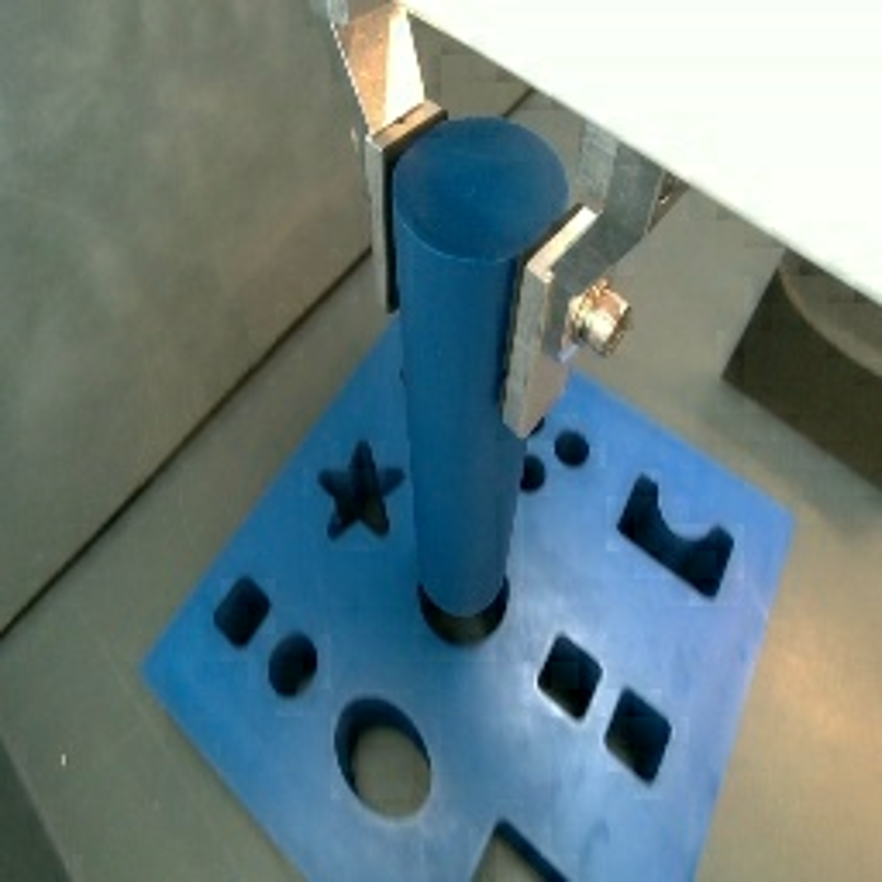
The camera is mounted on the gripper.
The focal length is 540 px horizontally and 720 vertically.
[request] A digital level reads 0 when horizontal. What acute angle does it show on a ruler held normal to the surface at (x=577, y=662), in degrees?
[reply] 6
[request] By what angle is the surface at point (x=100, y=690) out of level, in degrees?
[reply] 0
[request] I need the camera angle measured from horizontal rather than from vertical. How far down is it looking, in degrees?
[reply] 56
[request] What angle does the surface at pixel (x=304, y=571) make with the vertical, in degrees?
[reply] 89
